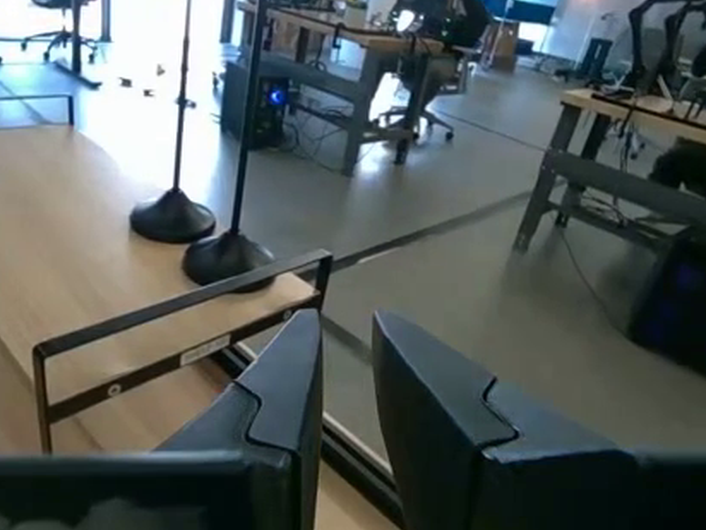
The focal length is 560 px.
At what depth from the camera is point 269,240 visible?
255.4 cm

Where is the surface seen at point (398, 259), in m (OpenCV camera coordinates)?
(0.204, -0.027, 2.647)

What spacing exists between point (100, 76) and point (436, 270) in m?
3.237

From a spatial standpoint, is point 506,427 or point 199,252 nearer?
point 506,427

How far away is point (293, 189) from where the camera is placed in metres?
3.137

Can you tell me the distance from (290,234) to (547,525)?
2.640 metres

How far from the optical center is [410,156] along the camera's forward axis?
4.045 metres

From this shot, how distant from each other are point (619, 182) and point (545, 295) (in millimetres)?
602

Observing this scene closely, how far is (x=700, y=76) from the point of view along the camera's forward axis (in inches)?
107.72

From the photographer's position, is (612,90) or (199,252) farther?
(612,90)

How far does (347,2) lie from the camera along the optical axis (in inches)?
125.21

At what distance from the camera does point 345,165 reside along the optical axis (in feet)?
11.401

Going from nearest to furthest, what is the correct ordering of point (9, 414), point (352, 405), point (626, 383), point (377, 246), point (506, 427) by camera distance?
point (506, 427) < point (9, 414) < point (352, 405) < point (626, 383) < point (377, 246)

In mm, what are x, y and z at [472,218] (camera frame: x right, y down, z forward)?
(672, -269, 3261)

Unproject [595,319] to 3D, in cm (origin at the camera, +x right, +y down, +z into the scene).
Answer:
(103.6, 23.3, 250.0)

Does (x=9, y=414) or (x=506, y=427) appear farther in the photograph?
(x=9, y=414)

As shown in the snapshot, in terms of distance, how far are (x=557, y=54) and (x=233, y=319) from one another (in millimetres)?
4603

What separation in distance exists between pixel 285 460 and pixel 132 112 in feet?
13.505

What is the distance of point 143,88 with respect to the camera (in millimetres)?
4231

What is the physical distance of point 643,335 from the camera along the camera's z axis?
240.4 centimetres

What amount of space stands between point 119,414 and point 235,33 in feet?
15.482

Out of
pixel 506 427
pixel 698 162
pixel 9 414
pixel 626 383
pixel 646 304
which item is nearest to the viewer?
pixel 506 427

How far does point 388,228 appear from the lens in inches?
114.59
